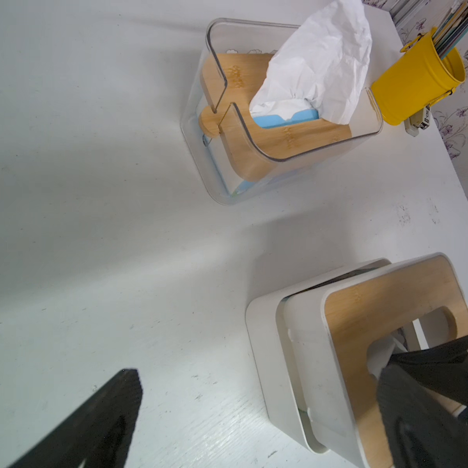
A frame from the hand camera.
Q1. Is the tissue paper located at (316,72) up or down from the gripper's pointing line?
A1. It's up.

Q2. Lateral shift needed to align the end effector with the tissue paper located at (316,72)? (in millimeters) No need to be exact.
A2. Looks like 57 mm right.

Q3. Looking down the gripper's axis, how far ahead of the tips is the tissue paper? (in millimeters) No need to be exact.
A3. It's 245 mm.

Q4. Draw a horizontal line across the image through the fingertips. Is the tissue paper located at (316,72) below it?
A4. No.

